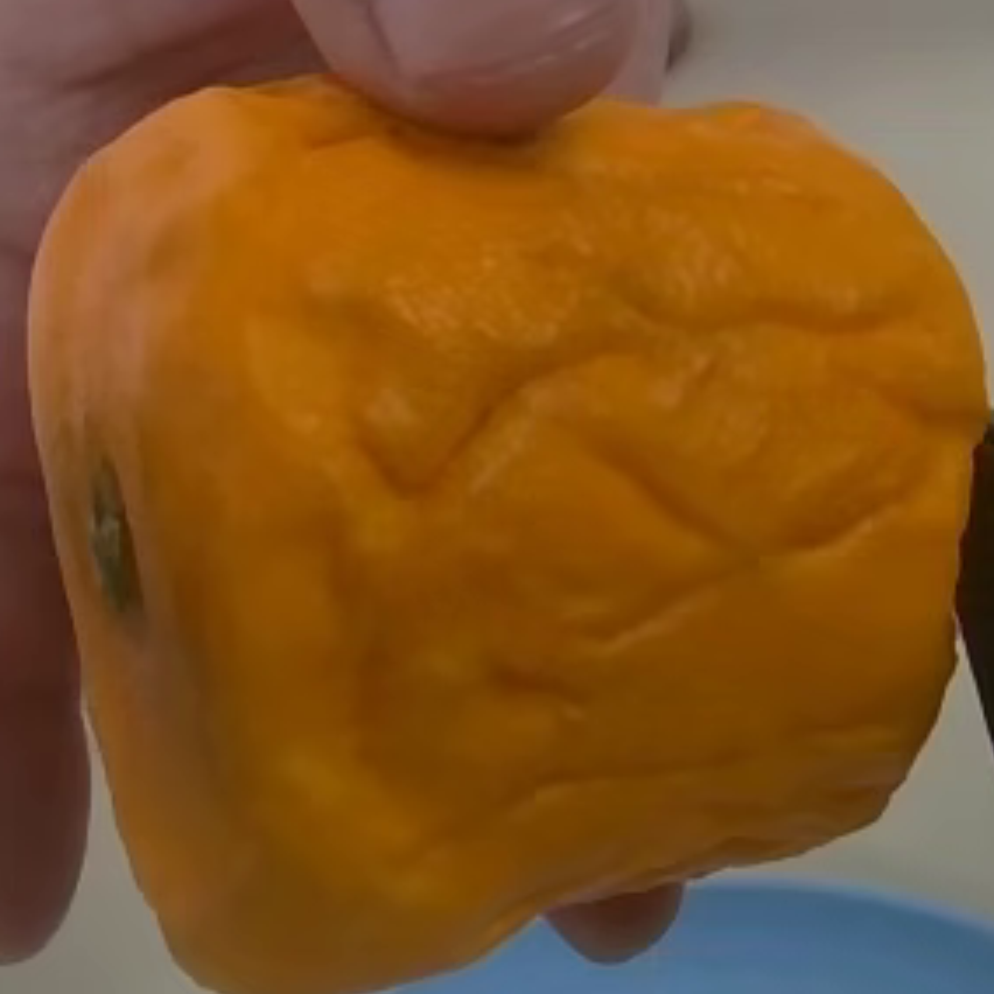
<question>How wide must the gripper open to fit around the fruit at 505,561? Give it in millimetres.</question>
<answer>63 mm</answer>
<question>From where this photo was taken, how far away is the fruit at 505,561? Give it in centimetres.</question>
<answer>7.5 cm</answer>
